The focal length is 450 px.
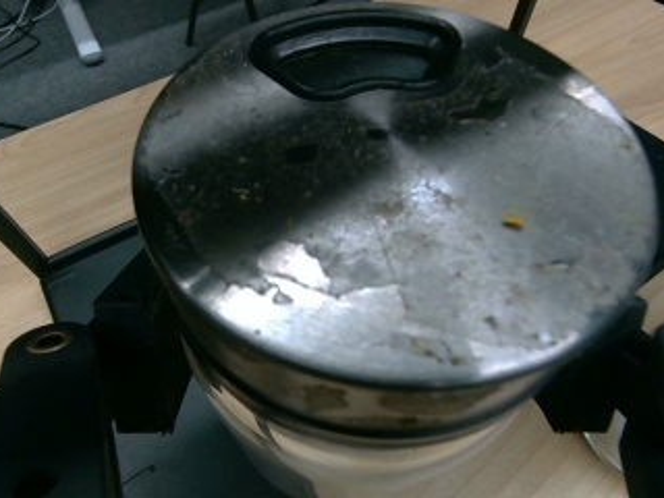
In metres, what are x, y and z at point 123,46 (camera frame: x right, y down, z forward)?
(-0.721, -0.700, 1.507)

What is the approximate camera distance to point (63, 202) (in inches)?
11.90

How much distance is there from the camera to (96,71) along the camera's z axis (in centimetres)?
142.9

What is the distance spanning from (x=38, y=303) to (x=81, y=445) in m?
0.25

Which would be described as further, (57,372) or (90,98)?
(90,98)

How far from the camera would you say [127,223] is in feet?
0.89

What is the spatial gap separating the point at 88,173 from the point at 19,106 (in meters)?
1.33

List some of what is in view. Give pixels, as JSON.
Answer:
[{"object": "steel-lidded jar", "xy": [391, 231]}]

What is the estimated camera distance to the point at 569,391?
79 millimetres

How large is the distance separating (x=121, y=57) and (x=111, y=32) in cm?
17.8

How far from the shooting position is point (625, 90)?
37.5 centimetres

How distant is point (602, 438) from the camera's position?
0.675 feet

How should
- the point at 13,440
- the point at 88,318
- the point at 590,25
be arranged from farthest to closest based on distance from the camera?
the point at 590,25
the point at 88,318
the point at 13,440

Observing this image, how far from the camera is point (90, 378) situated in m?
0.06

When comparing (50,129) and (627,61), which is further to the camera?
(627,61)

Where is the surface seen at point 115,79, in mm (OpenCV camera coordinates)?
(-697, -544, 1400)

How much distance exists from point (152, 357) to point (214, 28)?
1.71m

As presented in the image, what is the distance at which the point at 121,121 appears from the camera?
350mm
